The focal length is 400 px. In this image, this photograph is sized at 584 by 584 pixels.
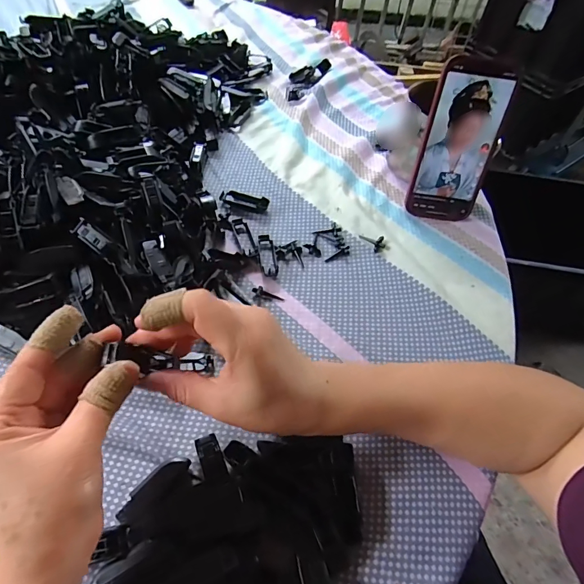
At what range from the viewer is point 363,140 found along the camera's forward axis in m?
0.538

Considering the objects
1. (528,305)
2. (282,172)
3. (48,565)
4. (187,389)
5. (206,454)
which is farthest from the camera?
(528,305)

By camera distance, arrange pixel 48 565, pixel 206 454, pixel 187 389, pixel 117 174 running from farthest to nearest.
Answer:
pixel 117 174 > pixel 206 454 > pixel 187 389 > pixel 48 565

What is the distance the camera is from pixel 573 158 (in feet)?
5.976

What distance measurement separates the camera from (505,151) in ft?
5.623

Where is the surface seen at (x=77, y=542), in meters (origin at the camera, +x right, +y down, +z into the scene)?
(-0.102, 0.119, 0.187)

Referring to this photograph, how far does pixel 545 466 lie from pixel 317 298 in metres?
0.219

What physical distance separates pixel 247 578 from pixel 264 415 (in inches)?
4.27

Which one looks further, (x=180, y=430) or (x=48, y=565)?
(x=180, y=430)

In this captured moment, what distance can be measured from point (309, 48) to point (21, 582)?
0.753 meters

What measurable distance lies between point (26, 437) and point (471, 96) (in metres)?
0.465

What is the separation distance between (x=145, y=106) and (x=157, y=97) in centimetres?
2.3

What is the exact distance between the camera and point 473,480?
1.017ft

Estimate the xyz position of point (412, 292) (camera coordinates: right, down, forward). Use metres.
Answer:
(0.120, 0.001, 0.404)

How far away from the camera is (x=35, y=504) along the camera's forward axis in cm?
17.8

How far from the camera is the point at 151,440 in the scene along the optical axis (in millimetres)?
304

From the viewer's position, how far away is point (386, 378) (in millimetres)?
272

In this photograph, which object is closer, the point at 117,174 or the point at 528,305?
the point at 117,174

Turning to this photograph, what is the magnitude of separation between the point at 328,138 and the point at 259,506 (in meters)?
0.452

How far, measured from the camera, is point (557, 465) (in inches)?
10.44

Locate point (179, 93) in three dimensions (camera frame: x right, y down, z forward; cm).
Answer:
(-13.8, -24.4, 49.1)

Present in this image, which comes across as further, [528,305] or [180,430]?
[528,305]

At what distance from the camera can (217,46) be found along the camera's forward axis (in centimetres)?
59.6
